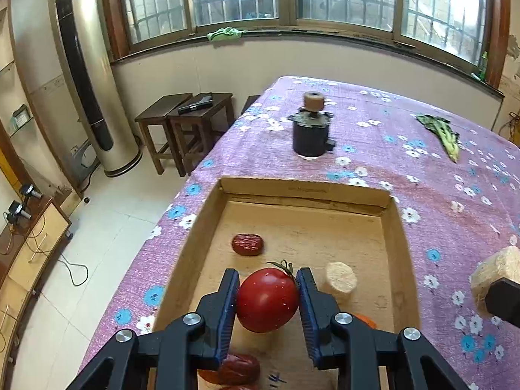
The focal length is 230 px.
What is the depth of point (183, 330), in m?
0.07
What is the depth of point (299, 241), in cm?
24.1
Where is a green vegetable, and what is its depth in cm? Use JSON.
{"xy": [437, 126], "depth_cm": 39.4}
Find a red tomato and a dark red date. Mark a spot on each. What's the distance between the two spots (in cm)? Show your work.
Red tomato: pixel (268, 295), depth ≈ 10.0 cm
Dark red date: pixel (245, 244), depth ≈ 22.2 cm
Gap in the image plane ≈ 2.3 cm
Depth gap = 22.2 − 10.0 = 12.2 cm
Total distance = √(gap in the image plane² + depth gap²) = √(2.3² + 12.2²) = 12.4 cm
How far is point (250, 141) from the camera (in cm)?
36.7
